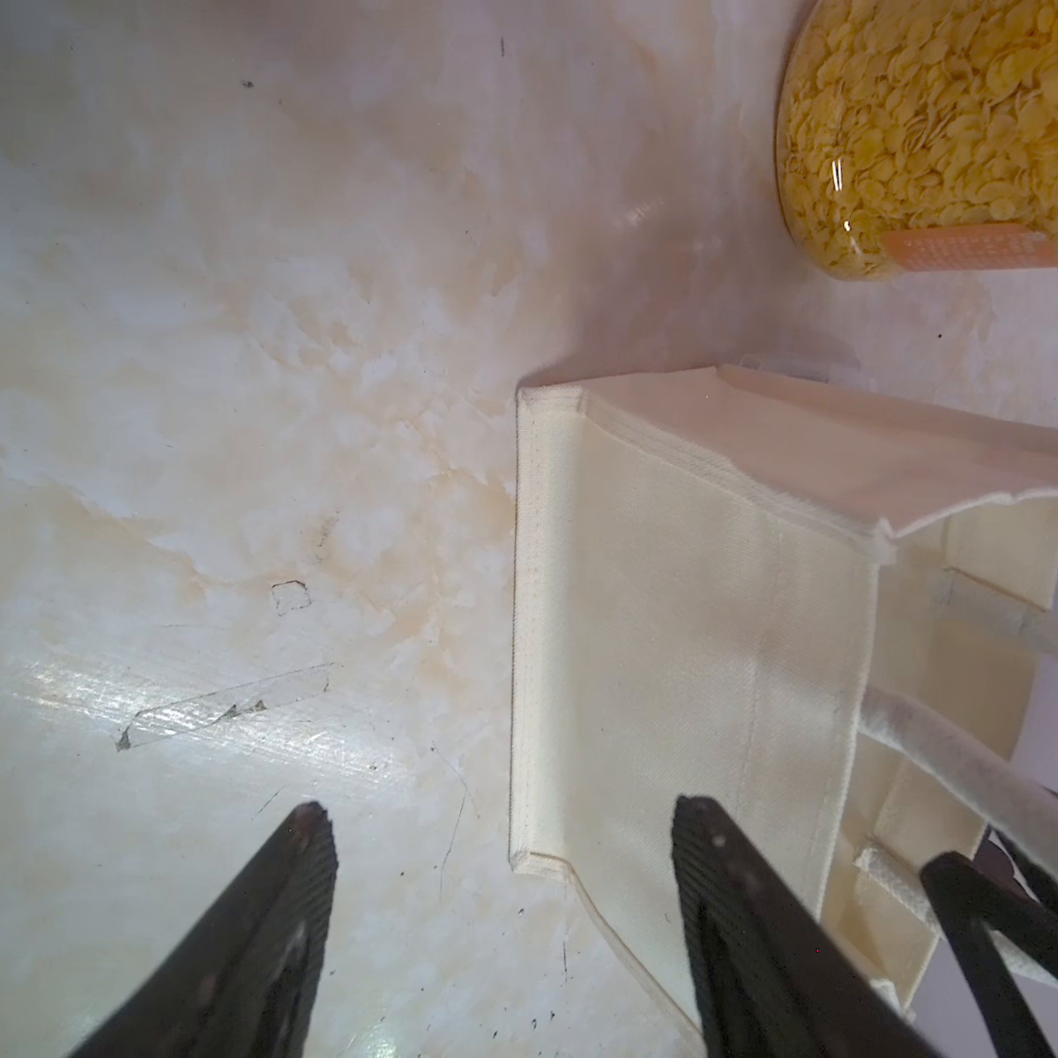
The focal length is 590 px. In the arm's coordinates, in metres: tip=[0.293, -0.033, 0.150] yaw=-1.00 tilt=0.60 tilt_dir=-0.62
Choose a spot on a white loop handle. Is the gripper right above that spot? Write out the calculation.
White loop handle: pixel (972, 765)
Going straight down, the gripper lands at: (284, 572)
Error right in the picture ≈ 0.092 m
Error up in the picture ≈ -0.005 m
Picture right, in the arm's axes = (cos(yaw), sin(yaw)) = (cos(-1.00), sin(-1.00)) = (0.540, -0.841)
Picture up, in the arm's axes = (-sin(yaw), cos(yaw)) = (0.841, 0.540)
Move = error right · picture right + error up · picture up = 0.092 · (0.540, -0.841) + (-0.005) · (0.841, 0.540) = (0.045, -0.080) m
Target = tip + move = (0.293, -0.033) + (0.045, -0.080) = (0.338, -0.113) m
Length of the move = √(0.045² + (-0.080)²) = 0.092 m
Lined up (within 0.02 m)? 0.092 ≥ 0.02, so no
